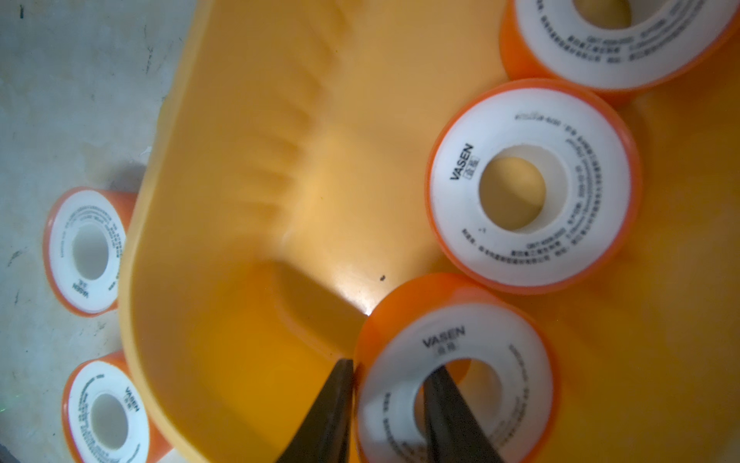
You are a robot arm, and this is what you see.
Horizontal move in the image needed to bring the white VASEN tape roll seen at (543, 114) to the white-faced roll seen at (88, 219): left.
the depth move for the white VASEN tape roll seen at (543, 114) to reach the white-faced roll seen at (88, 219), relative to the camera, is farther
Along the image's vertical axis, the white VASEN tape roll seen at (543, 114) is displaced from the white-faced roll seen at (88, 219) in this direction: up.
